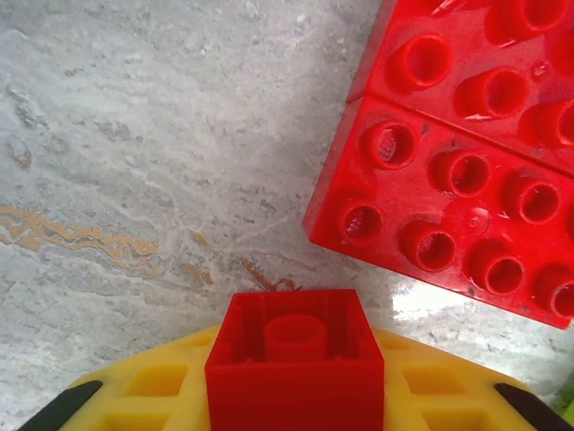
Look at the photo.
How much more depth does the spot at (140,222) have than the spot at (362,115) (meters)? 0.020 m
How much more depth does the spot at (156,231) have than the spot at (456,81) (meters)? 0.021 m
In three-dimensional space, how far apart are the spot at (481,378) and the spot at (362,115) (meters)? 0.054 m
